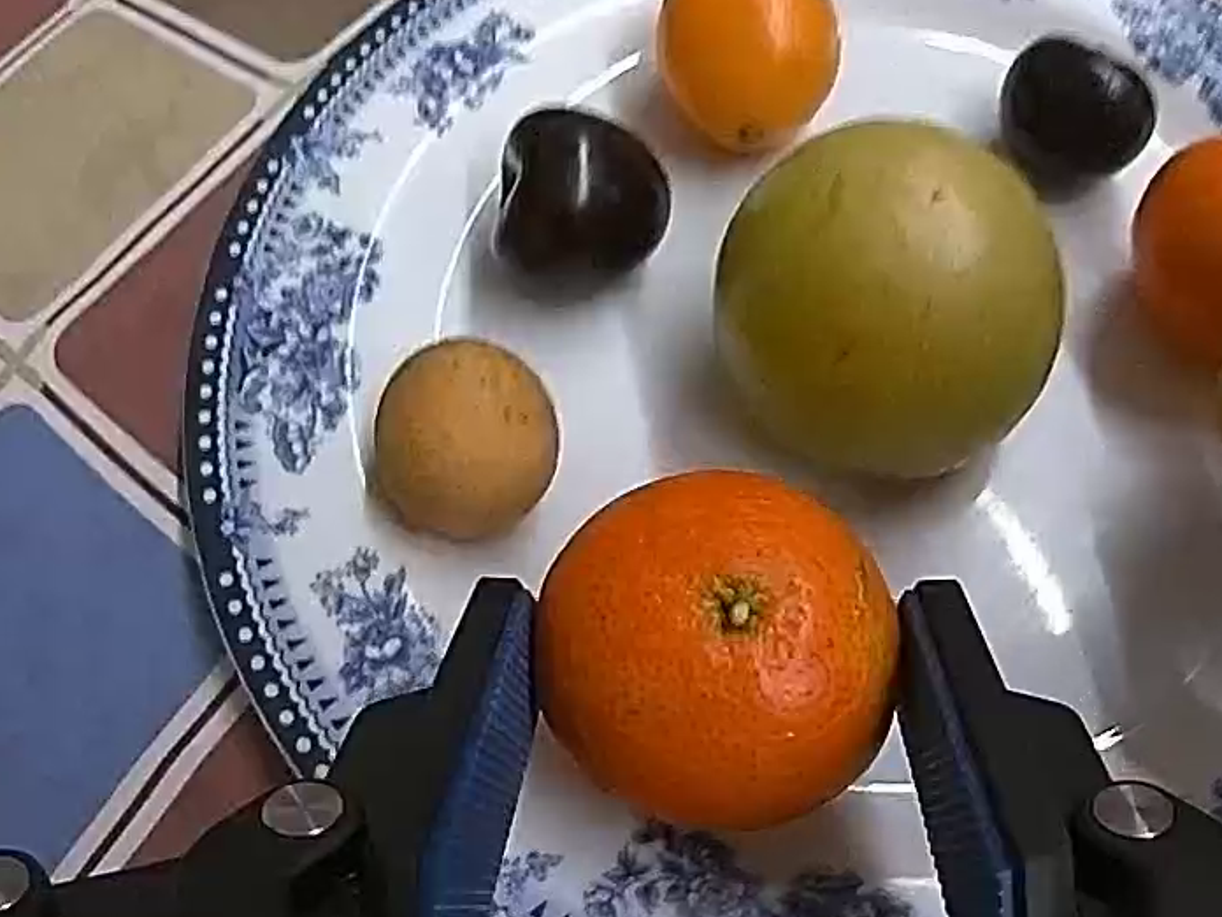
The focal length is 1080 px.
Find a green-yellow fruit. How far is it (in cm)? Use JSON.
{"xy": [887, 303], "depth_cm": 13.0}
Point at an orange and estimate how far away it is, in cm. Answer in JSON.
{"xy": [720, 647], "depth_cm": 10.0}
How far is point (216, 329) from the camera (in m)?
0.154
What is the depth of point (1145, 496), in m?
0.156
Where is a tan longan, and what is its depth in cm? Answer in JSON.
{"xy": [464, 438], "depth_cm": 13.6}
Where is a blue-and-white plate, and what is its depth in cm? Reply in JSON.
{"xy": [308, 334], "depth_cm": 15.7}
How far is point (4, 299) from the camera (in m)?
0.171
